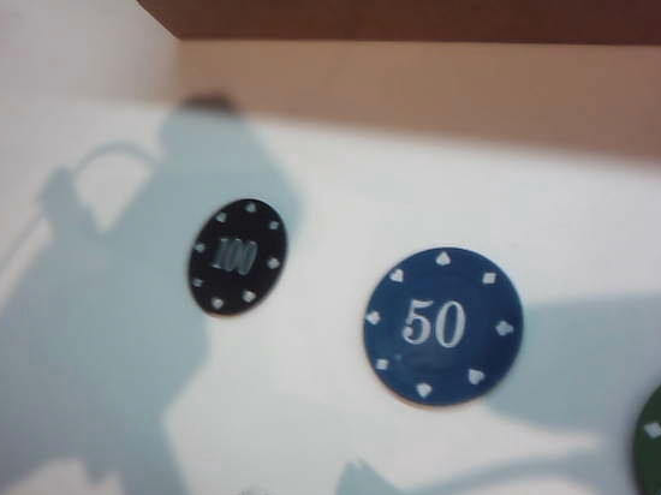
Input: Can the hand, opened 17 mm, get around the blue chip @ column 444, row 315?
[1] Yes
[2] No
Output: 2
Input: what depth is the blue chip @ column 444, row 315 at
[1] 133 mm
[2] 71 mm
Output: 1
